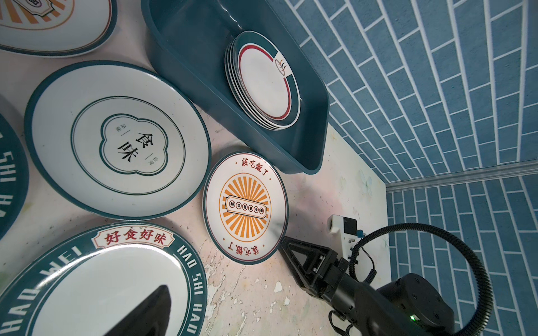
[request] The lettered plate near <245, 198> is the target. Which way does the top plate near <116, 132> have to move in the image to reach it, right or left?
[reply] right
[request] Up or down: where is the lettered plate near <245, 198> in the image relative to the top plate near <116, 132>?
[reply] down
[request] Which way does the top plate near <116, 132> have to go in the picture to reach the plastic bin near <193, 28>? Up or down?
[reply] up
[request] Without moving the plastic bin near <193, 28>, would the gripper need to be moved left to get in line with it? Return a boolean.
[reply] True
[request] From the camera's point of view, does the top plate near <116, 132> need to move closer or farther to get to the lettered plate near <245, 198>?
[reply] farther
[request] If the gripper moves 70 cm forward, will its fingertips undershoot the plastic bin near <193, 28>? Return a boolean.
[reply] False
